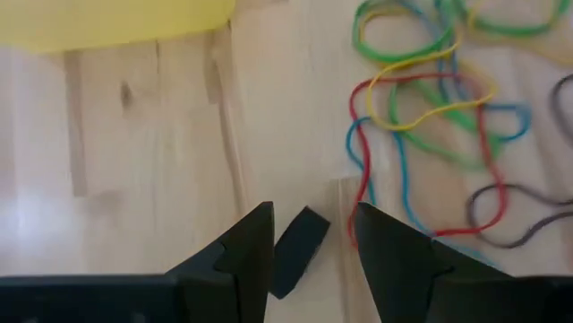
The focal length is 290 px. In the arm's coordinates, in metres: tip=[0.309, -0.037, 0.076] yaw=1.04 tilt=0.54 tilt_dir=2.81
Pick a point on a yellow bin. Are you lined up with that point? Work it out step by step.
Yellow bin: pixel (45, 25)
Spot straight below the gripper: (319, 215)
Error right in the image ≈ -0.205 m
Error up in the image ≈ 0.143 m
Image right, in the arm's axes = (cos(yaw), sin(yaw)) = (cos(1.04), sin(1.04)) = (0.506, 0.862)
Image up, in the arm's axes = (-sin(yaw), cos(yaw)) = (-0.862, 0.506)
Move = error right · image right + error up · image up = -0.205 · (0.506, 0.862) + 0.143 · (-0.862, 0.506) = (-0.227, -0.104) m
New position = tip + move = (0.309, -0.037) + (-0.227, -0.104) = (0.082, -0.141) m
Length of the move = √((-0.227)² + (-0.104)²) = 0.250 m
Lined up (within 0.02 m)? 0.250 ≥ 0.02, so no
